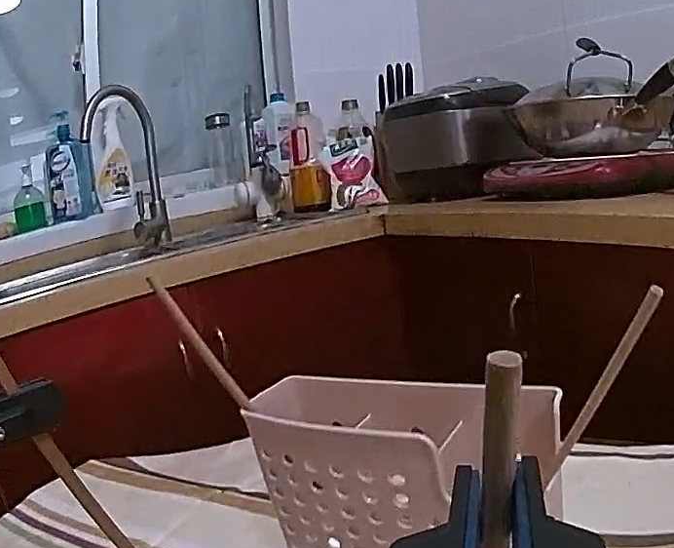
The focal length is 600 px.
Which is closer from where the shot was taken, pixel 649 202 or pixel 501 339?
pixel 649 202

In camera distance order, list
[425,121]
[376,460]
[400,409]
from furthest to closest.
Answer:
[425,121]
[400,409]
[376,460]

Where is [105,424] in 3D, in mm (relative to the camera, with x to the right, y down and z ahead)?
(-374, 219, 871)

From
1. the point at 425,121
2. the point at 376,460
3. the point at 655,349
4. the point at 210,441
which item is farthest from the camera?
the point at 425,121

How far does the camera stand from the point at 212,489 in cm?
58.2

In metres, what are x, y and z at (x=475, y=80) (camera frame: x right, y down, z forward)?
(0.281, -0.422, 1.222)

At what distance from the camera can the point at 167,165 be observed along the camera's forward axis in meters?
1.64

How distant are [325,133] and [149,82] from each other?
576mm

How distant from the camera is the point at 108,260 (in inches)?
47.36

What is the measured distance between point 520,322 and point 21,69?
4.769ft

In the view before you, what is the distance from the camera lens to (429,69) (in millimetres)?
1790

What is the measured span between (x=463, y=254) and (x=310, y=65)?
3.105ft

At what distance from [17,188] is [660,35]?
1598 millimetres

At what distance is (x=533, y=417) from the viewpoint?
308 millimetres

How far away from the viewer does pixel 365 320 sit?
110.3 cm

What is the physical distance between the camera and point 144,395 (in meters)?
0.90

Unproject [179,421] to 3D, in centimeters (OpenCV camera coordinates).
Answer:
(-26.3, 22.8, 92.9)

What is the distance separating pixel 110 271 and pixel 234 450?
383 millimetres

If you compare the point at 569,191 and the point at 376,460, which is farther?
the point at 569,191

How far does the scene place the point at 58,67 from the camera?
4.800 ft

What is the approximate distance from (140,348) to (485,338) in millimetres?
547

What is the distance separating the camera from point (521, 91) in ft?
3.90

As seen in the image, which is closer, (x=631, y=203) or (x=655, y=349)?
(x=655, y=349)
